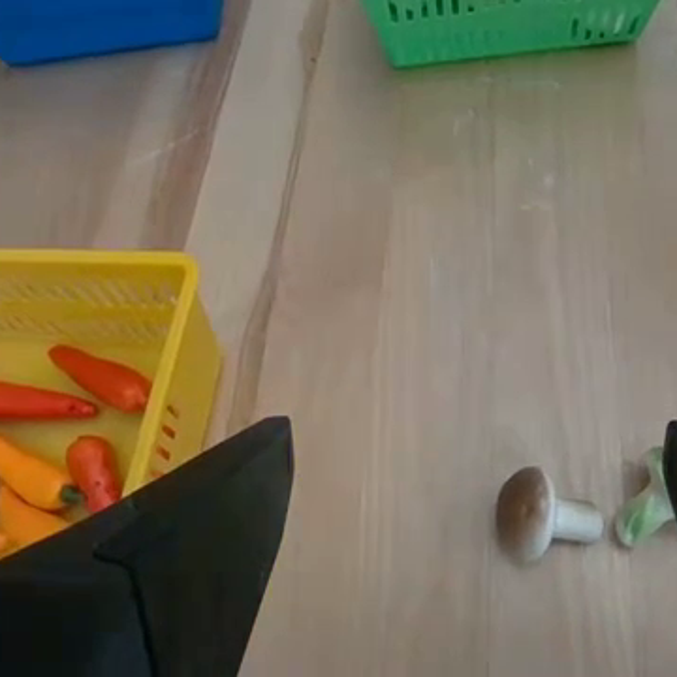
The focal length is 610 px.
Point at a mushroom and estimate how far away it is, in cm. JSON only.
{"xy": [538, 518], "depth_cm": 18.7}
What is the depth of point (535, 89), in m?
0.296
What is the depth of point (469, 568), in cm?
20.6
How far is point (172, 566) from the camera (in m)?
0.064
